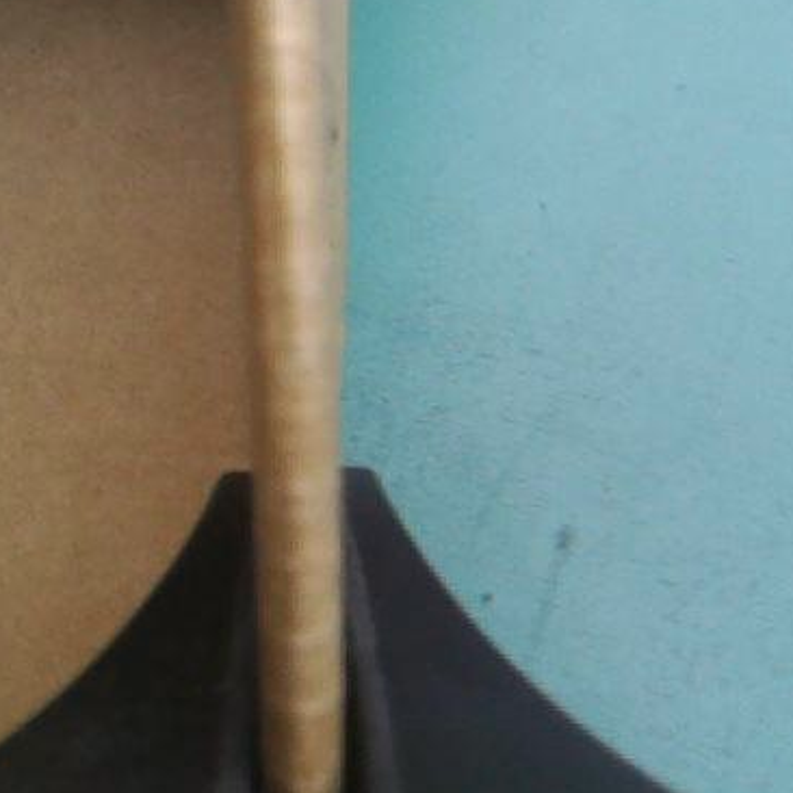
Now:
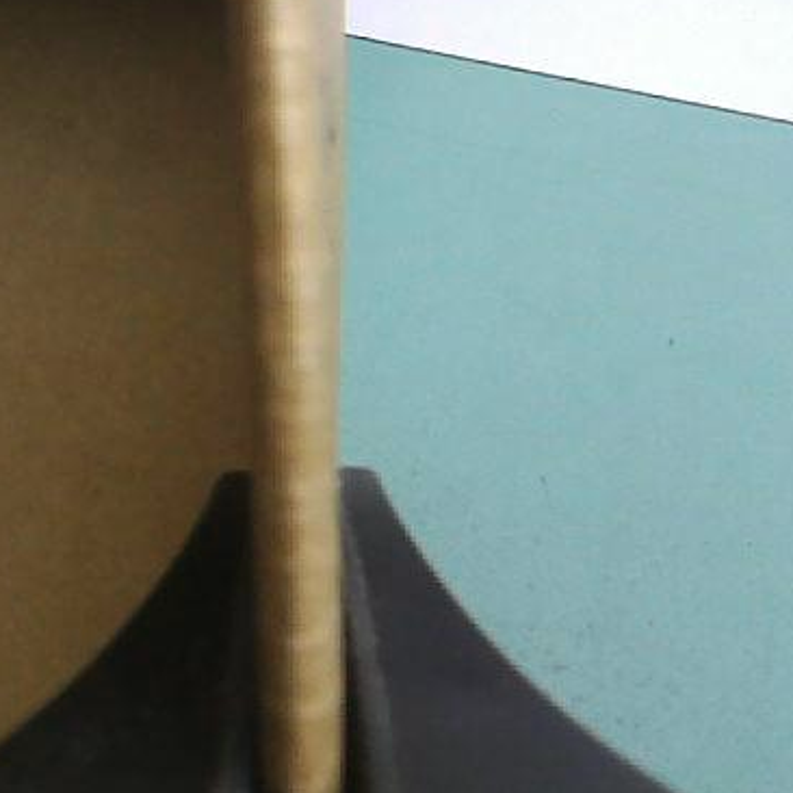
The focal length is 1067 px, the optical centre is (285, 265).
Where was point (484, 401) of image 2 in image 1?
[488, 142]
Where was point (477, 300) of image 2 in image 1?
[494, 56]
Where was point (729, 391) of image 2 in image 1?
[722, 129]
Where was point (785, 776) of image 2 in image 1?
[714, 442]
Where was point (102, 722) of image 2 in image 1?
on the gripper
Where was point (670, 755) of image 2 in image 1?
[611, 421]
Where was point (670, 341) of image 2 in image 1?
[673, 87]
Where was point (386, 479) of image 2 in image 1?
[393, 206]
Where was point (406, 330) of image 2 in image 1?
[426, 84]
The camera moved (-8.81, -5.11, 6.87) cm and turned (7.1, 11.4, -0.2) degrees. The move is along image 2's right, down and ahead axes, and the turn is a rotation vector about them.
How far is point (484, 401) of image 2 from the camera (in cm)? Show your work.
In image 1: (488, 142)
Lens distortion: small
Corrected for the turn = (488, 142) rotated by (-7.1, -11.4, 0.2) degrees = (273, 276)
Parallax in x = 273 − 484 = -211 px
Pixels from centre = 273 − 285 = -12 px
Depth = (focal length × move right − pixels from centre × move ahead) ÷ parallax = (1067 × (-8.81) − (-12) × 6.87) ÷ (-211) = (-9400.27 − (-82.44)) ÷ (-211) = -9317.83 ÷ (-211) = 44.2 cm
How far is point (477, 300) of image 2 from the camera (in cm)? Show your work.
In image 1: (494, 56)
Lens distortion: small
Corrected for the turn = (494, 56) rotated by (-7.1, -11.4, 0.2) degrees = (278, 194)
Parallax in x = 278 − 477 = -199 px
Pixels from centre = 278 − 285 = -7 px
Depth = (focal length × move right − pixels from centre × move ahead) ÷ parallax = (1067 × (-8.81) − (-7) × 6.87) ÷ (-199) = (-9400.27 − (-48.09)) ÷ (-199) = -9352.18 ÷ (-199) = 47.0 cm
